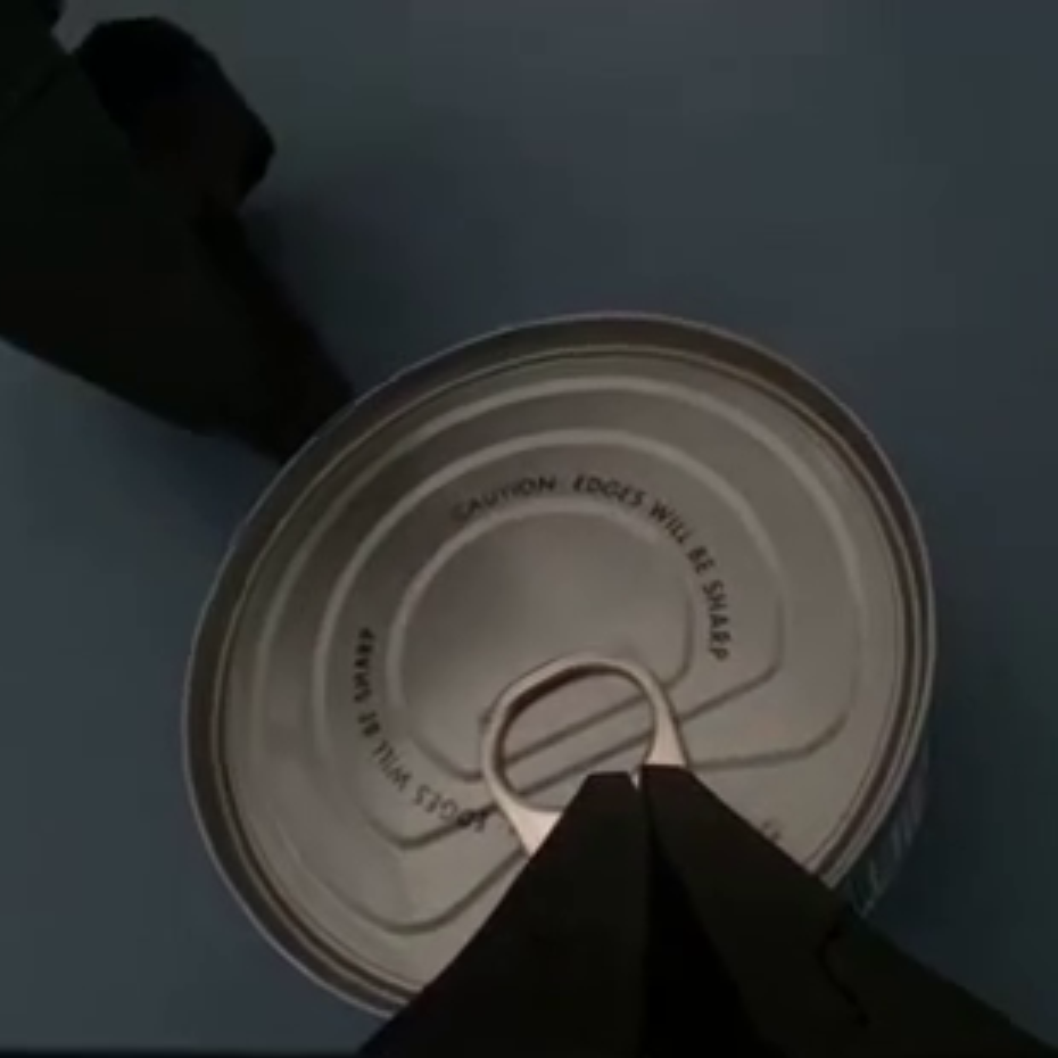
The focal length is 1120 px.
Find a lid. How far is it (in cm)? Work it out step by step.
Location: (605, 493)
Edge pixels: (188, 744), (916, 534)
Apparent size = √((916 - 188)² + (744 - 534)²) = 758 px
Physical size ≈ 8.0 cm
Distance = focal length · physical size / apparent size = 1120 · 8.0 / 758 = 11.8 cm
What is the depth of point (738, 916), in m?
0.073
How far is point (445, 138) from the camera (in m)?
0.192
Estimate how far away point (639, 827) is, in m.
0.089
